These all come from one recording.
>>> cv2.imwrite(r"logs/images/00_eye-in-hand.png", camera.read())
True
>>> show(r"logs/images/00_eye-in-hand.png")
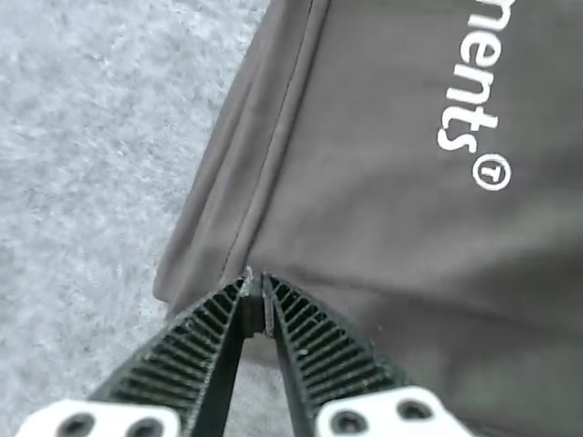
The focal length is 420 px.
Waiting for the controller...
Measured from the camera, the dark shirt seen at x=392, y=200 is 154 millimetres away.
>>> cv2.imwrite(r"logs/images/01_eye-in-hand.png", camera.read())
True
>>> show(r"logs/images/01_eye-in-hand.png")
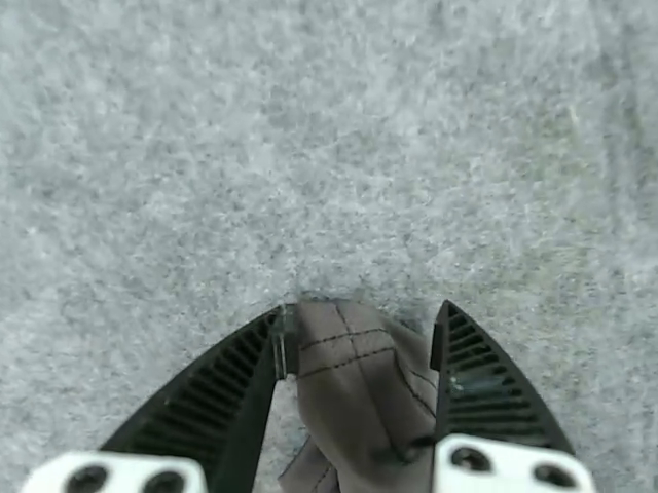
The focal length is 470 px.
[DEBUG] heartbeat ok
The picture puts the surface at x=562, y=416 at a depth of 154 millimetres.
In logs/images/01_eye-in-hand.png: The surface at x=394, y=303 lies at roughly 135 millimetres from the camera.
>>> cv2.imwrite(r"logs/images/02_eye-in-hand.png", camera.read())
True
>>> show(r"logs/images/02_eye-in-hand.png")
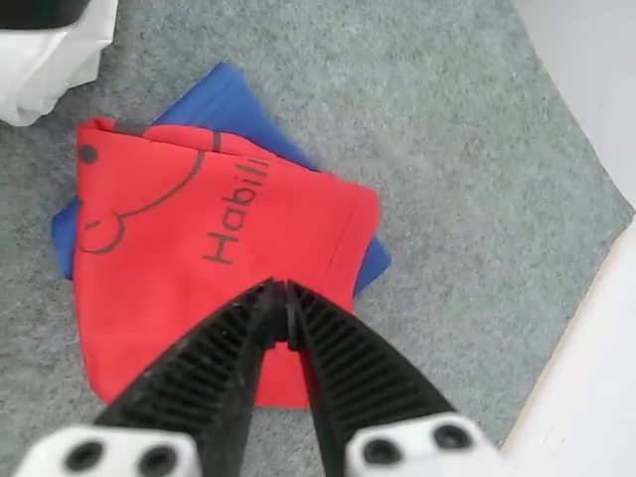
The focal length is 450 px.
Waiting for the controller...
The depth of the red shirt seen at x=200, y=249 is 247 millimetres.
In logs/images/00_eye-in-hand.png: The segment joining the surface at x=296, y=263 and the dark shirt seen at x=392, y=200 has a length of 42 millimetres.
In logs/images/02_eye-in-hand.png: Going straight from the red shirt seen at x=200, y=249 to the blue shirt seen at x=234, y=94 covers 90 millimetres.
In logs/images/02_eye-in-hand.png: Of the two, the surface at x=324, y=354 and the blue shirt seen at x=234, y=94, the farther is the blue shirt seen at x=234, y=94.
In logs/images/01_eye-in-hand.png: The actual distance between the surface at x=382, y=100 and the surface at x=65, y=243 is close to 92 millimetres.
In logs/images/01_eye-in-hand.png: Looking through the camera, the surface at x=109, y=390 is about 148 millimetres away.
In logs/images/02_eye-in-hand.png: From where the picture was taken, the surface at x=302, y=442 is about 332 millimetres away.
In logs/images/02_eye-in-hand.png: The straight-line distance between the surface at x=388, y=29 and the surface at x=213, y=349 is 291 millimetres.
